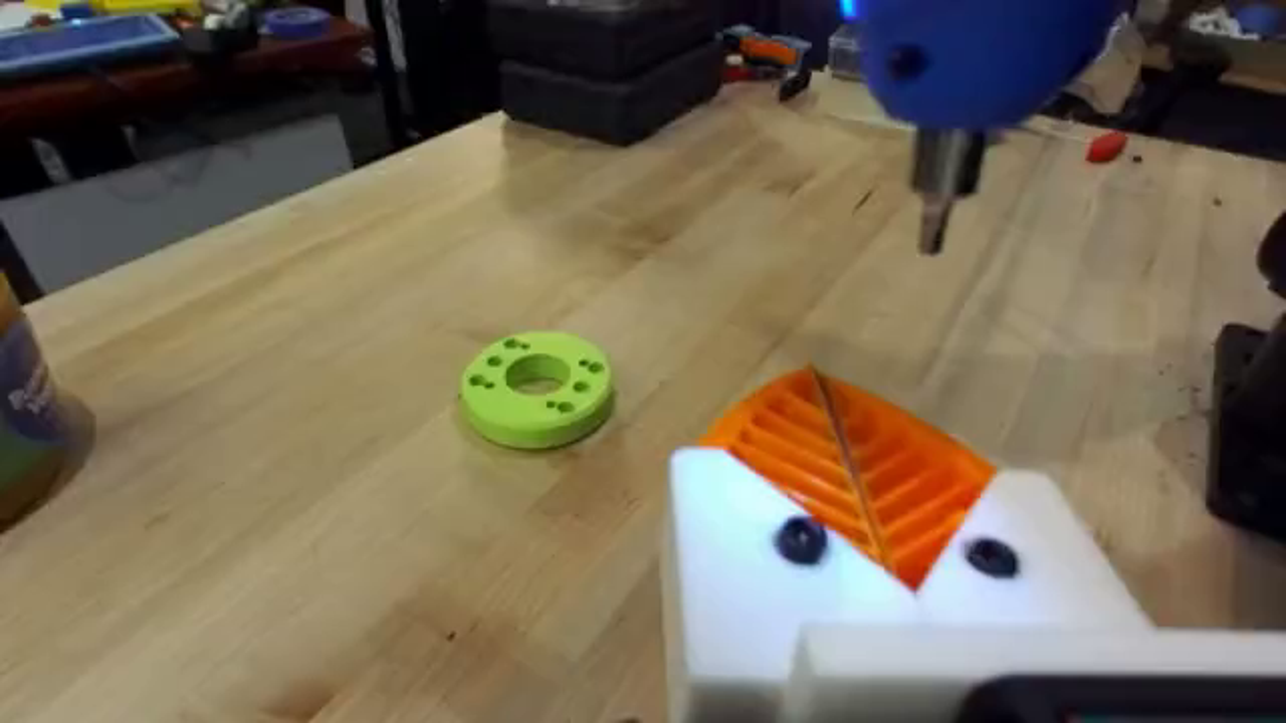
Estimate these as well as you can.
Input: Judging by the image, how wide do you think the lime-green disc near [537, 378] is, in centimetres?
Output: approximately 8.5 cm
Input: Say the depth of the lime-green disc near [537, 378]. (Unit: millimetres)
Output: approximately 447 mm
